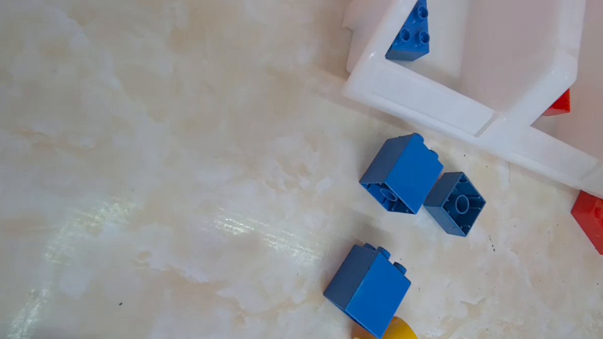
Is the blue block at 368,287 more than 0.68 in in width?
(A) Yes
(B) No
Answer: A
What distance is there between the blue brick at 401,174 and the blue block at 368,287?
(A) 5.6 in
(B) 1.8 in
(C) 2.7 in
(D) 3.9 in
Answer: C
